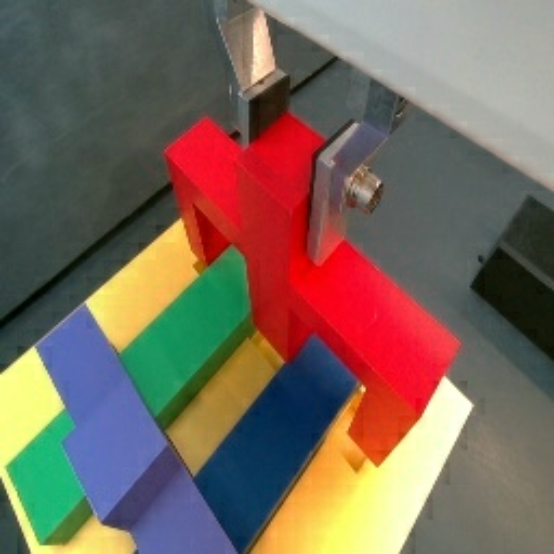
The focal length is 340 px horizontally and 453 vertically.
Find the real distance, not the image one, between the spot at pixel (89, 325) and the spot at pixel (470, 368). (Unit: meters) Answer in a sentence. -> The real-world distance between the spot at pixel (89, 325) and the spot at pixel (470, 368) is approximately 0.294 m.
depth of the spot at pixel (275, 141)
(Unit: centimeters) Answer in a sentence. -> Relative to the camera, the spot at pixel (275, 141) sits at a depth of 13.8 cm.
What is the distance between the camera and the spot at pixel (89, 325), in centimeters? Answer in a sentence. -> From where the picture was taken, the spot at pixel (89, 325) is about 19.0 cm away.
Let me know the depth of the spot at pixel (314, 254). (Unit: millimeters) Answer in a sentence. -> The depth of the spot at pixel (314, 254) is 136 mm.
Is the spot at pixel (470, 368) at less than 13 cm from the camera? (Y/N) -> N
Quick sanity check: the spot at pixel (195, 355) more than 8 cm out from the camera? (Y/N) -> Y
